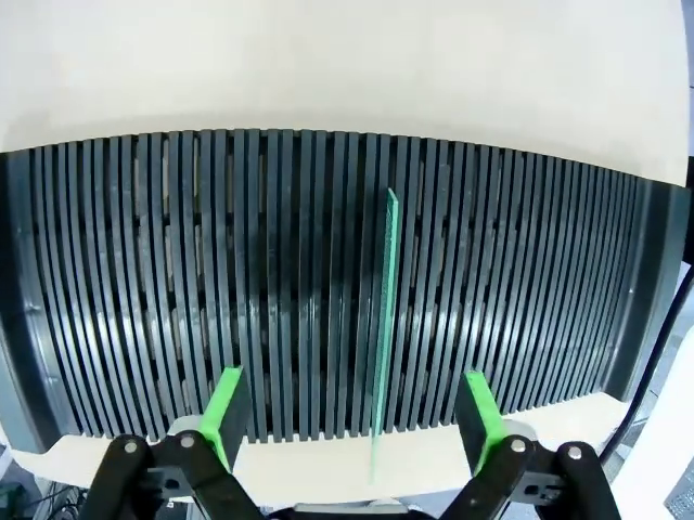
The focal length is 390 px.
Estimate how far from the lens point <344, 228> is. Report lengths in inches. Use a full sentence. Point <344, 228> sits 7.6 inches from the camera.
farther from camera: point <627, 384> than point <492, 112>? Yes.
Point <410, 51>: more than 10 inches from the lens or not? No.
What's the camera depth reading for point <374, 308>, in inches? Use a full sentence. The camera's distance to point <374, 308> comes out to 8.2 inches.
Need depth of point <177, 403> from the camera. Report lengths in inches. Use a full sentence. Measured from the camera, point <177, 403> is 7.9 inches away.
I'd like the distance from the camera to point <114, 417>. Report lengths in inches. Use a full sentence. From where the picture was taken, point <114, 417> is about 7.7 inches away.
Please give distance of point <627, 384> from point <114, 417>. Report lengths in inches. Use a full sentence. distance from point <627, 384> to point <114, 417> is roughly 14.8 inches
